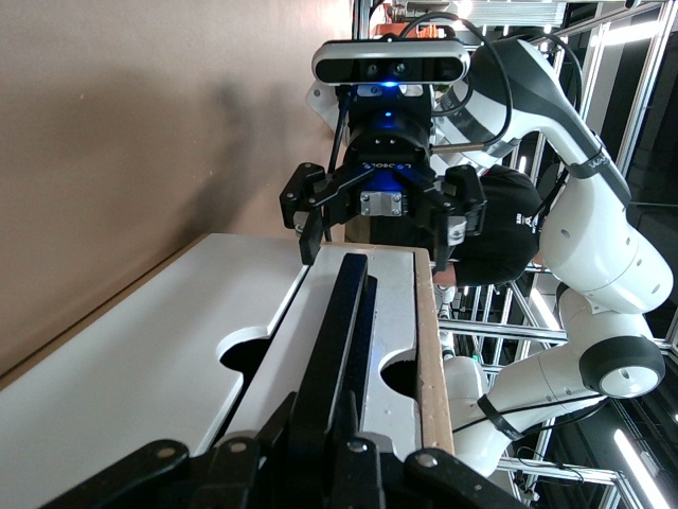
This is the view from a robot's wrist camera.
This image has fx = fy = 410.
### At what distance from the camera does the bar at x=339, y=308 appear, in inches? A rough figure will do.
8in

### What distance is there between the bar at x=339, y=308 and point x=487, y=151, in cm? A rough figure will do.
32cm

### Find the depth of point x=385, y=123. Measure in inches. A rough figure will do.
13in

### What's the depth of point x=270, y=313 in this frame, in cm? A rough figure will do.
25cm

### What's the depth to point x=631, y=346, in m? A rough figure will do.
0.53m

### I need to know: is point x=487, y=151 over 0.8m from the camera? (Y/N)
N

